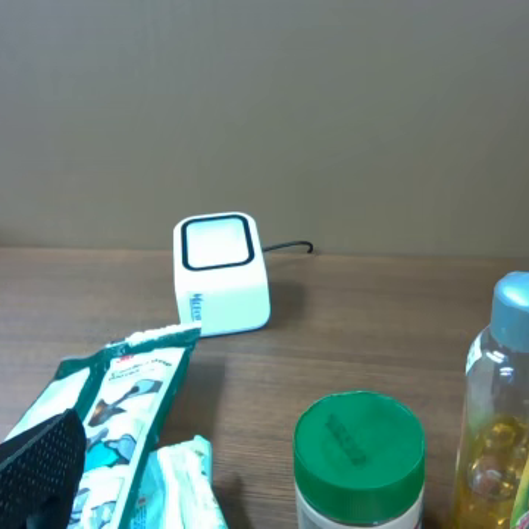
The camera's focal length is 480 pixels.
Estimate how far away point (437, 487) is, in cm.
30.2
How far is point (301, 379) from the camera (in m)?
0.404
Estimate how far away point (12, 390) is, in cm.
40.8
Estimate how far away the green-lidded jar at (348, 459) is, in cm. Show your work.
Real size ≈ 6.1 cm
Endpoints: (293, 459), (425, 459)
Apparent size = 425 - 293 = 132 px
Depth = focal length * real size / apparent size = 480 * 6.1 / 132 = 22.2 cm
